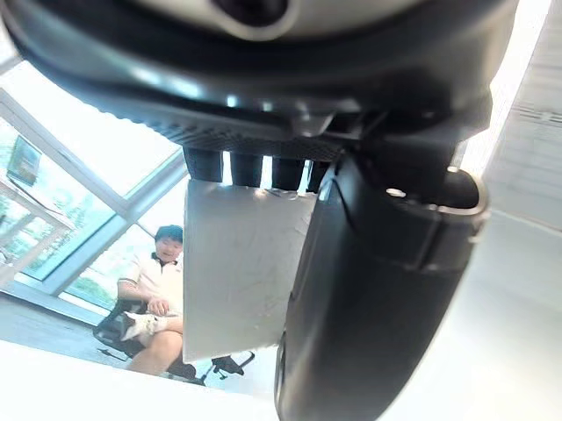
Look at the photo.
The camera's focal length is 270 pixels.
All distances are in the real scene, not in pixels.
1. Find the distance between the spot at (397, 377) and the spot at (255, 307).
Roughly 6.5 centimetres
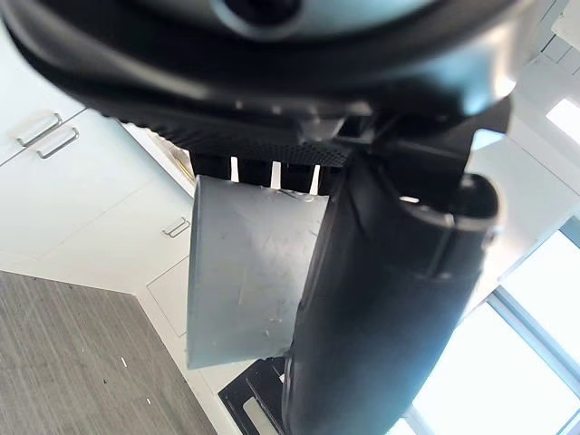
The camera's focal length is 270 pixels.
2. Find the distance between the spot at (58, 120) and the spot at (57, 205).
Roughly 35.3 centimetres
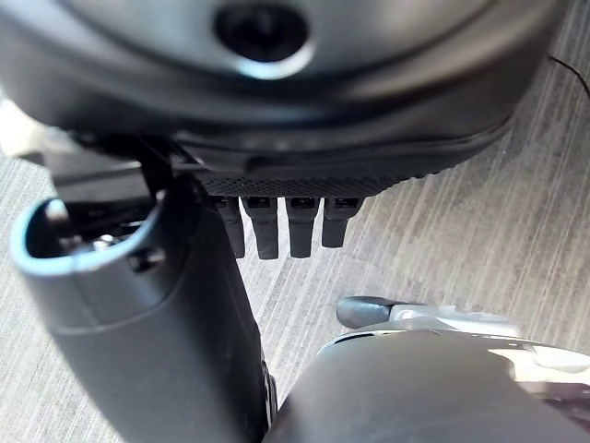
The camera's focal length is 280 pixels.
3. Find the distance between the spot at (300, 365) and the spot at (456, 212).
Roughly 46.5 centimetres
